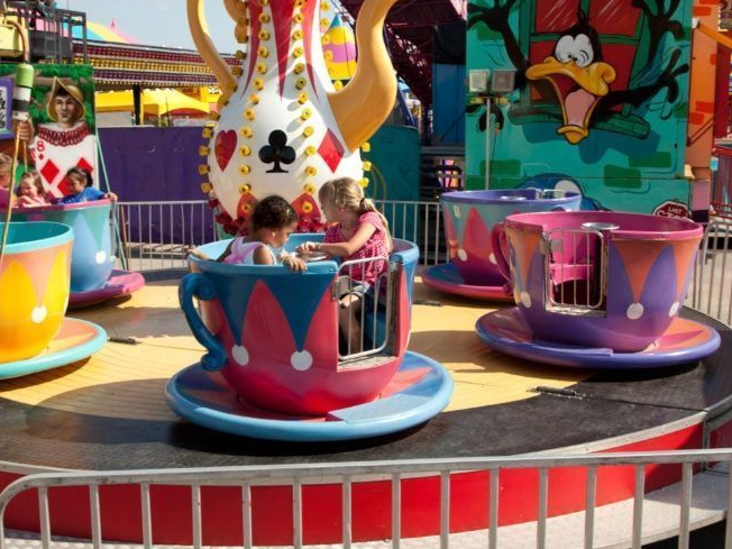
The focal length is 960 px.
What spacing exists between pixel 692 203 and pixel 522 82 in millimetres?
2117

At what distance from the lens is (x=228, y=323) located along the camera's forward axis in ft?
12.2

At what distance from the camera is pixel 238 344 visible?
3.74 metres

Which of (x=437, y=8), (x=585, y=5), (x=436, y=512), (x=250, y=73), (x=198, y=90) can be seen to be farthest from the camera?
(x=198, y=90)

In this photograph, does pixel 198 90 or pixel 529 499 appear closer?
pixel 529 499

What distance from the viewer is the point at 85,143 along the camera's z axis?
1034 centimetres

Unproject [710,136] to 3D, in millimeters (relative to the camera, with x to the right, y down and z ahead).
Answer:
(3791, -1528, 10985)

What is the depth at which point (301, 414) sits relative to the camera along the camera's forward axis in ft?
12.6

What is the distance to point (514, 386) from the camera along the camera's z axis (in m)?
4.54

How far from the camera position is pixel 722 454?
2.34 meters

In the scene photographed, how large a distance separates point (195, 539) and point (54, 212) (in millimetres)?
4046

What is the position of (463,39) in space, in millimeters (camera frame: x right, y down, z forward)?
(1474, -3587, 14884)

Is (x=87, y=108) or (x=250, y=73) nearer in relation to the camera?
(x=250, y=73)

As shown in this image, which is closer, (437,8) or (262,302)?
(262,302)

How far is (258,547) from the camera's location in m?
3.34

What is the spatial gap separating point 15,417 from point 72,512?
32.6 inches

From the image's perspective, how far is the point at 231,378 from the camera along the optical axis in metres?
3.86

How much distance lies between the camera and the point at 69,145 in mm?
10217

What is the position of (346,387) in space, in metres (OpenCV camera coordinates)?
(-0.08, 0.45, 3.80)

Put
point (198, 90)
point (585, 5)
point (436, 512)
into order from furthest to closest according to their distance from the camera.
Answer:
1. point (198, 90)
2. point (585, 5)
3. point (436, 512)

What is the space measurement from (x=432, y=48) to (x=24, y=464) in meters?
13.3

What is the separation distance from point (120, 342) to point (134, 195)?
8700 millimetres

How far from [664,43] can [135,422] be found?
24.1 feet
